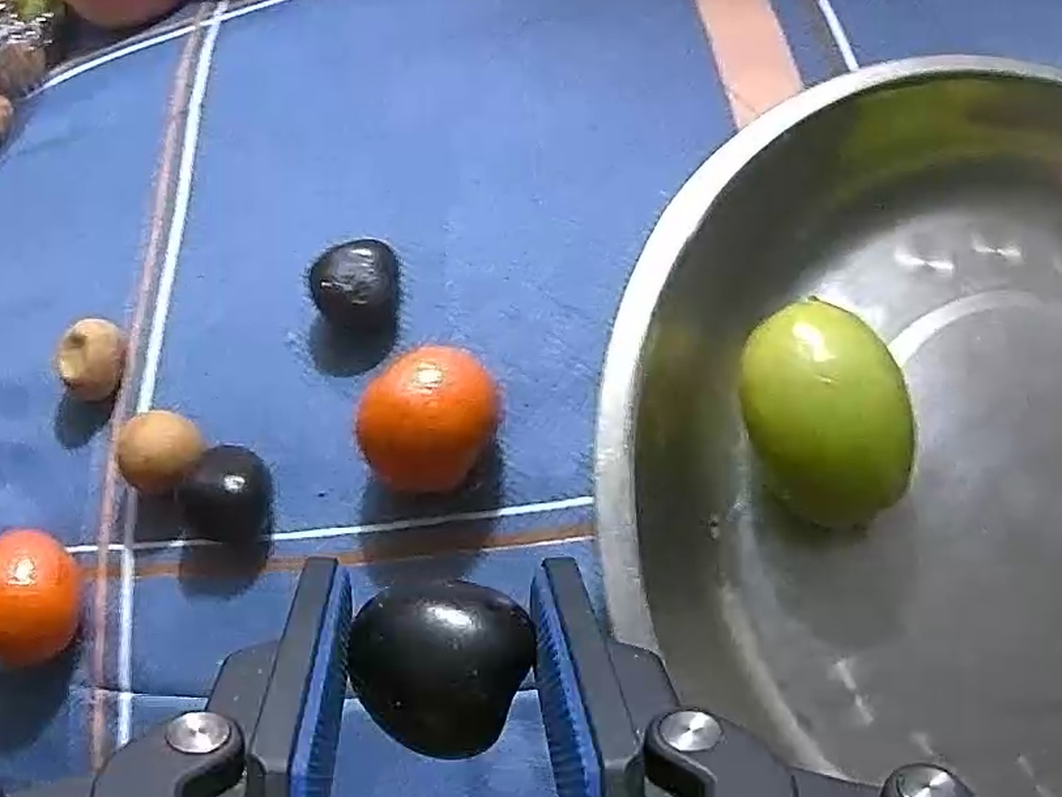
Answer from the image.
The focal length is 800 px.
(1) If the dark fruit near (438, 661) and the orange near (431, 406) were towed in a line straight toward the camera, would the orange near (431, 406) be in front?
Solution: no
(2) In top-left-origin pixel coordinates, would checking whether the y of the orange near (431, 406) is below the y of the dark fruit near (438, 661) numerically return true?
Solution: yes
